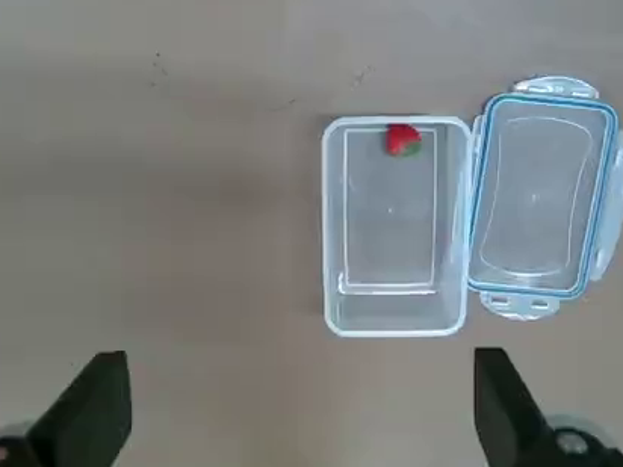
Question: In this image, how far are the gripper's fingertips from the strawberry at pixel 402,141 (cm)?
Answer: 39.6 cm

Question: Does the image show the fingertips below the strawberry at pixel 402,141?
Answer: yes

